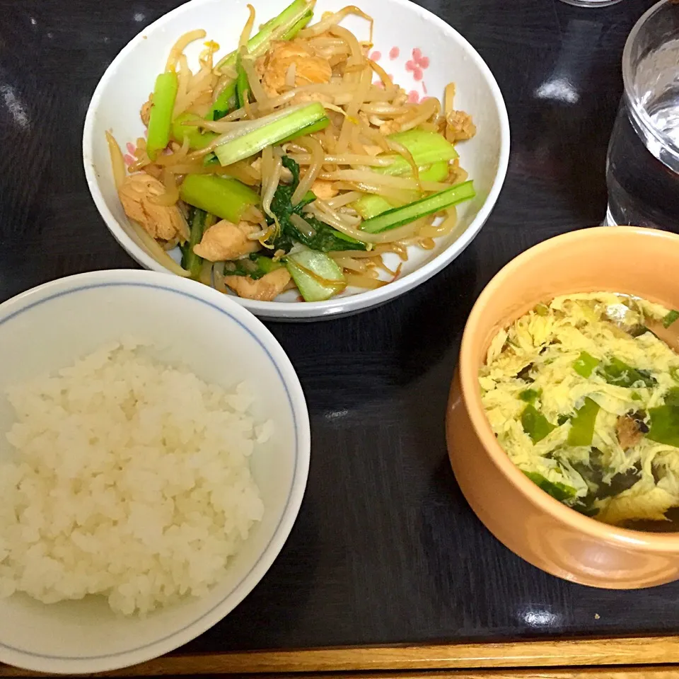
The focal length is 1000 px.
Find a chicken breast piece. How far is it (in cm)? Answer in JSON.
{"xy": [283, 64], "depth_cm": 41.5}
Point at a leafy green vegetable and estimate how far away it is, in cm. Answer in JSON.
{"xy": [420, 208], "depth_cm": 40.5}
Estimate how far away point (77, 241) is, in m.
0.424
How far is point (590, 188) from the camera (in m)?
0.428
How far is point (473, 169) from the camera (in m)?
0.424
